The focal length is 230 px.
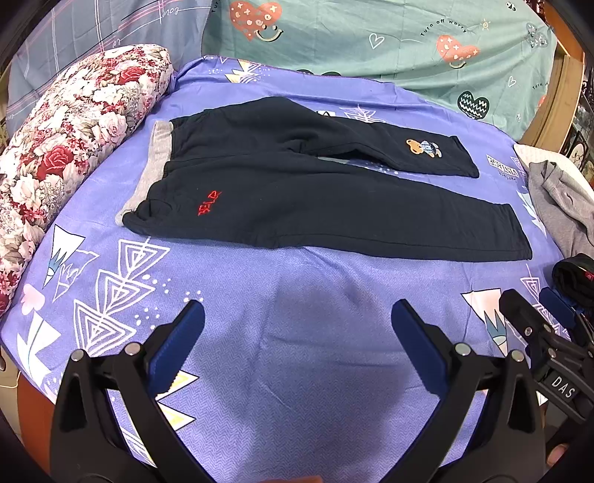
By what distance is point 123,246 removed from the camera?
0.229m

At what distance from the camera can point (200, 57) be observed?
442mm

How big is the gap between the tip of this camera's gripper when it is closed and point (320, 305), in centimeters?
8.6

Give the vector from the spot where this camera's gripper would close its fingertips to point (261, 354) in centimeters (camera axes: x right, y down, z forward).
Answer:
(-2.9, 6.2, 3.9)

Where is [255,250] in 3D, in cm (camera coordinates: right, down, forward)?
(-4.4, 1.4, 24.4)

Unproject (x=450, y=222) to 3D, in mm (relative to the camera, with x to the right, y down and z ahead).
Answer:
(228, -21, 284)

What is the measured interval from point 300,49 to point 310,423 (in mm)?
761

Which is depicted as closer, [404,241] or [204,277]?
[204,277]

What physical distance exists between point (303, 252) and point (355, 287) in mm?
67

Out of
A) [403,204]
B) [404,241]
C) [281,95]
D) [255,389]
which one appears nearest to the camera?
[255,389]

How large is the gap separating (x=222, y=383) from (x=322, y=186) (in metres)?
0.243

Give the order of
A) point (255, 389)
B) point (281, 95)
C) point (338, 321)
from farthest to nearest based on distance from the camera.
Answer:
point (281, 95) → point (338, 321) → point (255, 389)

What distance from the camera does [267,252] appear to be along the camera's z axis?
244mm

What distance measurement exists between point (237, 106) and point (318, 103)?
19.0 centimetres

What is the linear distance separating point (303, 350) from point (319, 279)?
7.5cm

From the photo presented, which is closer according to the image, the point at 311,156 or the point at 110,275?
the point at 110,275

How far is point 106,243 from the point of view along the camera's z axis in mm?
227

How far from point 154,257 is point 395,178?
0.351 m

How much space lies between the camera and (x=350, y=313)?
7.95 inches

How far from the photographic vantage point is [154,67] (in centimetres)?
36.3

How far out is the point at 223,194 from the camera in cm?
26.7

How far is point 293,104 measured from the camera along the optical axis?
1.128ft

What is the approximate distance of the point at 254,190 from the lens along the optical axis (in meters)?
0.271

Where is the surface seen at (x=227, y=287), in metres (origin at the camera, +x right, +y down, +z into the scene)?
(-0.068, 0.050, 0.213)

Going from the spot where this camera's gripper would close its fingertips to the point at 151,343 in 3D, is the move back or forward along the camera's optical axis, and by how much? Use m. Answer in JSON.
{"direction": "back", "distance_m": 0.063}

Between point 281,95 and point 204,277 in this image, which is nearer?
point 204,277

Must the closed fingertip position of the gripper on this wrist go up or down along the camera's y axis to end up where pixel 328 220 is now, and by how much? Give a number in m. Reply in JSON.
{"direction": "up", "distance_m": 0.054}
